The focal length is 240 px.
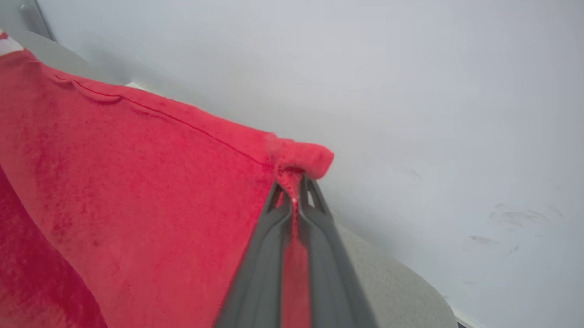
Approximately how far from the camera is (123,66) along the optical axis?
67.0 centimetres

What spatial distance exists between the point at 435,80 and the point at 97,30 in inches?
32.73

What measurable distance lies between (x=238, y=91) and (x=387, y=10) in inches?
12.70

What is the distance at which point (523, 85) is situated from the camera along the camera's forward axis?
295 millimetres

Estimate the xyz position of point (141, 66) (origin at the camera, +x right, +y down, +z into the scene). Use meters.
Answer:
(-0.403, -0.261, 0.628)

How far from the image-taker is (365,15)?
0.330 meters

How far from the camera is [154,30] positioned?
0.527 m

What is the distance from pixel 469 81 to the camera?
12.63 inches

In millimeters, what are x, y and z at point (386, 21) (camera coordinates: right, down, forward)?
(130, -196, 322)

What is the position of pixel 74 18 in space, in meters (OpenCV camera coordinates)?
(-0.625, -0.419, 0.647)

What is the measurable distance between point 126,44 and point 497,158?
33.27 inches

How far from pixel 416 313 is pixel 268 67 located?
48.9cm

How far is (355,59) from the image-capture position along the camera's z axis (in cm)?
37.1

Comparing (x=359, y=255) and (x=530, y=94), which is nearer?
(x=530, y=94)

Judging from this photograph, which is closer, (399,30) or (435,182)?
(399,30)

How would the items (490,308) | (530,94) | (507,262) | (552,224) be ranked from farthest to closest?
(490,308) > (507,262) > (552,224) > (530,94)

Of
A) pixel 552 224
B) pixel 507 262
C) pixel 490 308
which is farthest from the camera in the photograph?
pixel 490 308

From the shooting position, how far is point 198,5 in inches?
17.21

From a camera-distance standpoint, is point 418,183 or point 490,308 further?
point 490,308

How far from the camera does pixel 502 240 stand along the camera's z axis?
17.78 inches

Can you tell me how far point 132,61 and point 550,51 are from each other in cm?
84.4

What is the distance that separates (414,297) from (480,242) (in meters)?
0.215

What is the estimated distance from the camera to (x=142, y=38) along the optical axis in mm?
562
